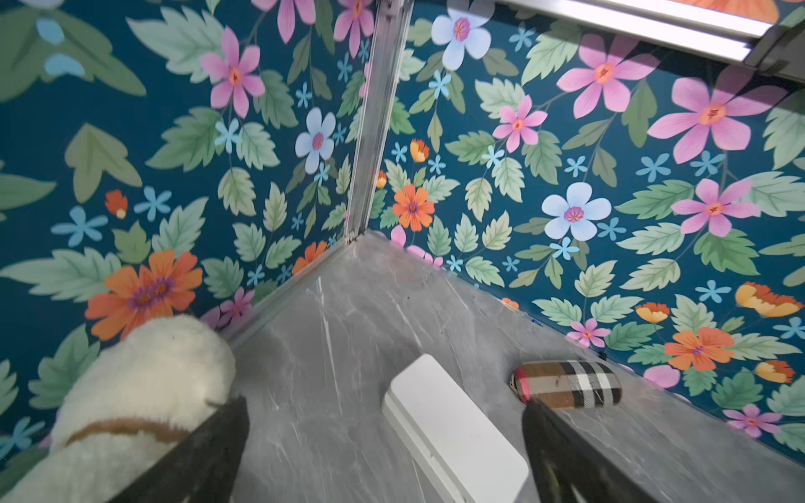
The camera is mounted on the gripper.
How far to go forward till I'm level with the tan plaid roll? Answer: Approx. 7.7 inches
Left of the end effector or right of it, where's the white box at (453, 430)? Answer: Right
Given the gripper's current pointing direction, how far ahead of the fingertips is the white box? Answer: Approx. 4.4 inches
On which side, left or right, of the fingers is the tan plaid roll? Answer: Right
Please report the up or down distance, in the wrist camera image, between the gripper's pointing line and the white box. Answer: Down: 7.2 inches
